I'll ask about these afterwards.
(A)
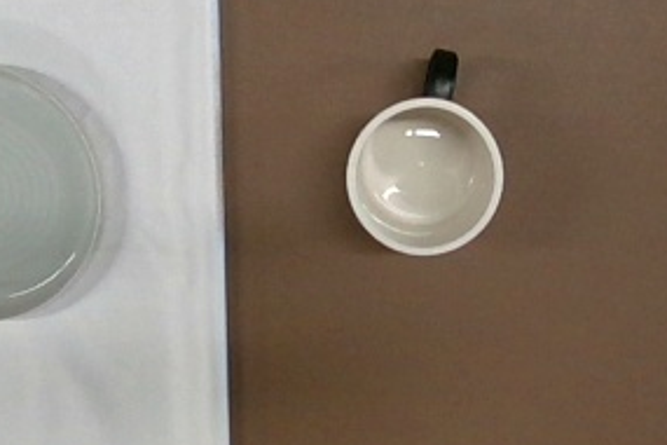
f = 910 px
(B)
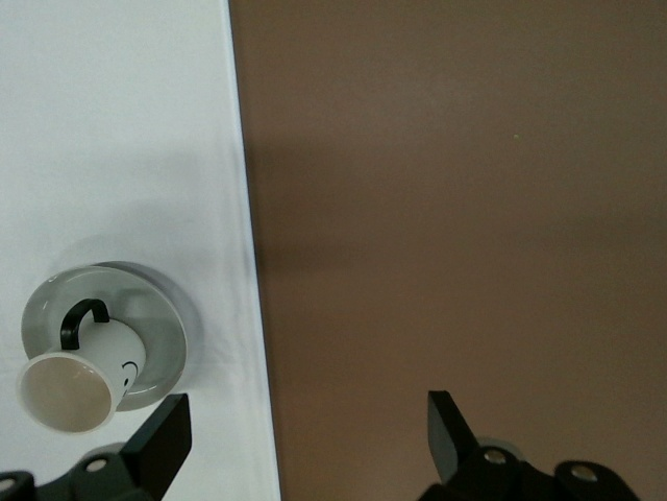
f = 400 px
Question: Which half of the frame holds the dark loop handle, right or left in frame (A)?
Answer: right

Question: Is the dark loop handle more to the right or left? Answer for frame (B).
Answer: left

